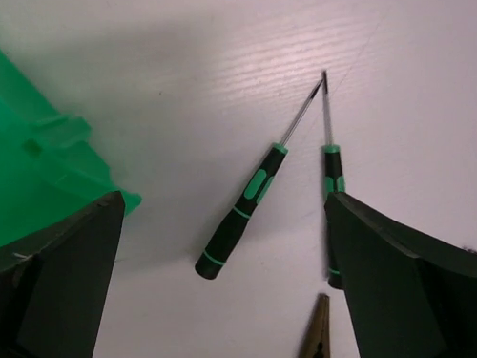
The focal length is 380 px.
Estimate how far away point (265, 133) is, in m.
0.247
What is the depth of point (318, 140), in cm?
25.1
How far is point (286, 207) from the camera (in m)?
0.257
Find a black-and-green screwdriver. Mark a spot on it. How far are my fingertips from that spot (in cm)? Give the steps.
Where the fingertips would meet: at (223, 200), depth ≈ 14.9 cm
Black-and-green screwdriver: at (222, 242), depth ≈ 24.3 cm
Ahead = object depth − fingertip depth = 24.3 − 14.9 = 9.4 cm
Right of the fingertips ≈ -0.2 cm
Down from the fingertips ≈ 4.3 cm
Straight-line distance = √(ahead² + right² + down²) = √(9.4² + (-0.2)² + 4.3²) = 10.3 cm
